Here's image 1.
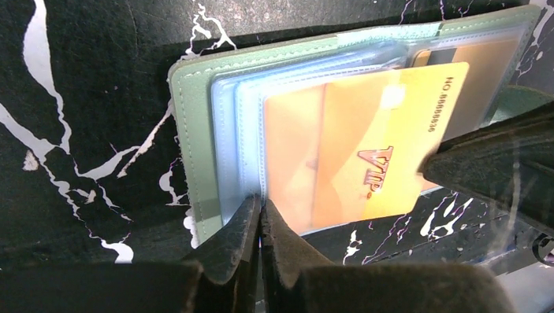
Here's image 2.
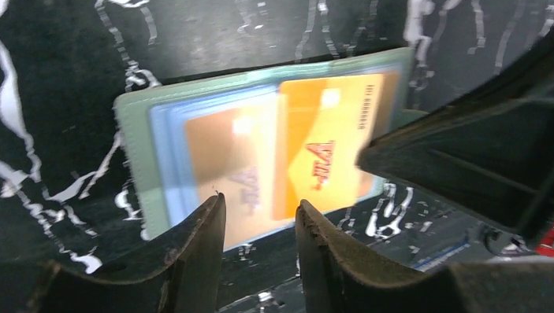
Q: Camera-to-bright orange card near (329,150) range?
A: 19.4 cm
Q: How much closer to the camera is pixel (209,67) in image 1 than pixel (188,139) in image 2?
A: 4.7 cm
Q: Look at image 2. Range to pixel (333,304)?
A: 7.1 cm
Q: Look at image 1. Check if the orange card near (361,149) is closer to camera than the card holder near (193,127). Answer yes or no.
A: No
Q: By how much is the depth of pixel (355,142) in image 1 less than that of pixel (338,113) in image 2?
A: 4.4 cm
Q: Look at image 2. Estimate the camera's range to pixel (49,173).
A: 13.7 cm
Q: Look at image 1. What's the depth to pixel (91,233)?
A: 13.1 cm
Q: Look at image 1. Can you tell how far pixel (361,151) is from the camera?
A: 14.3 cm
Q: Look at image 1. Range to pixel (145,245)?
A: 14.7 cm
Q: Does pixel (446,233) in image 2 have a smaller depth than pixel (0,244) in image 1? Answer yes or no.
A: No
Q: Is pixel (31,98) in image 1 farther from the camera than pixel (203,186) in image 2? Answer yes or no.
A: No
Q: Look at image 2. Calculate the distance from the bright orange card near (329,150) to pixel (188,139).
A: 8.1 cm
